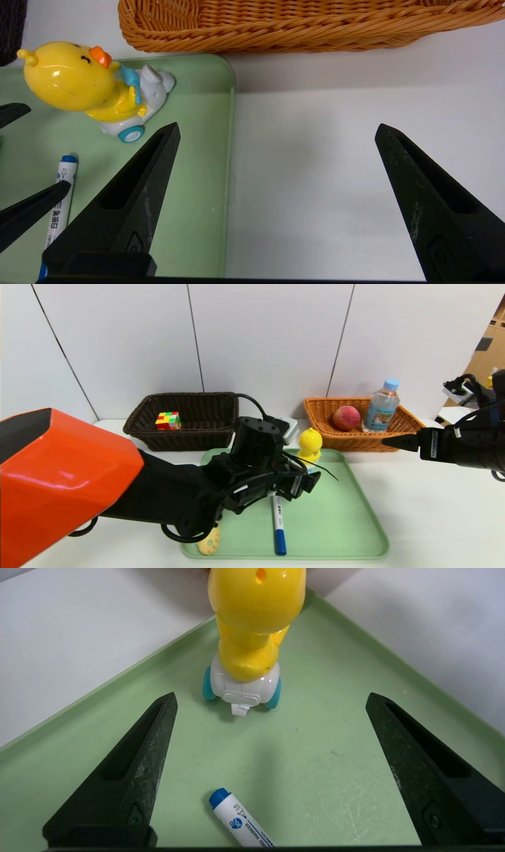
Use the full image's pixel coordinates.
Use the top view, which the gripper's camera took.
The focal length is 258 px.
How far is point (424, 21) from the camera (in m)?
0.166
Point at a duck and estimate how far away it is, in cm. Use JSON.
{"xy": [78, 83], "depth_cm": 18.5}
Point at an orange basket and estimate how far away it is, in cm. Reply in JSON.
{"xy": [276, 27], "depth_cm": 18.1}
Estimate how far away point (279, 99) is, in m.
0.267
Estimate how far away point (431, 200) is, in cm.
8.3
